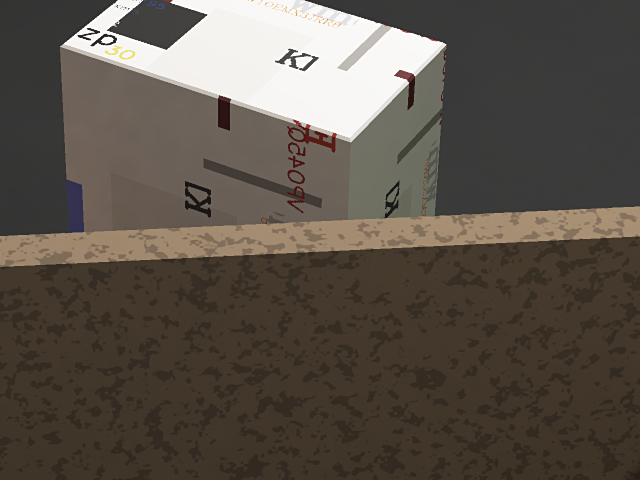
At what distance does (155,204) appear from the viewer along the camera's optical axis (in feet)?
2.167

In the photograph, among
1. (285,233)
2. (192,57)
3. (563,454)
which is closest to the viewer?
(285,233)

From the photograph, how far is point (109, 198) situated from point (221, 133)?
0.053 metres

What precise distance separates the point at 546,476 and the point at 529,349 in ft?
0.134

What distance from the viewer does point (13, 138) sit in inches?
36.20

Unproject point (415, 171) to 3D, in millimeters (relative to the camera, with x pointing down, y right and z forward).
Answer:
(-20, 28, 662)

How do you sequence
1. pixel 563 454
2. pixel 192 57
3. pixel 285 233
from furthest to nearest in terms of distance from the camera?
pixel 192 57
pixel 563 454
pixel 285 233

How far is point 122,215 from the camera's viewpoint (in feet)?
2.198

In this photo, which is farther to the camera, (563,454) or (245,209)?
(245,209)

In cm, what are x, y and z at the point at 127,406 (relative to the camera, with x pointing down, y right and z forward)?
(3.8, -4.4, 51.7)

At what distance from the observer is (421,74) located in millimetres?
642

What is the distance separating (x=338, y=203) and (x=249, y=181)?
0.094ft

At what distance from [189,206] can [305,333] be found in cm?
15.1

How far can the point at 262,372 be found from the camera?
51.6cm

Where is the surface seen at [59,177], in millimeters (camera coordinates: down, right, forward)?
(-25, -104, 898)

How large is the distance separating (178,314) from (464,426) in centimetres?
7.7

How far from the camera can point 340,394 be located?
52.2cm

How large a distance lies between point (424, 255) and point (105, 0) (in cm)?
53.4

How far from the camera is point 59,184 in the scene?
89.4 cm

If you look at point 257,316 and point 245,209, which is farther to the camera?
point 245,209

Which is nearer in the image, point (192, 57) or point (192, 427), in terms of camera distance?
point (192, 427)

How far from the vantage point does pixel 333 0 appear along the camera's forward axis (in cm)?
101.5

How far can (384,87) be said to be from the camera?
632 mm
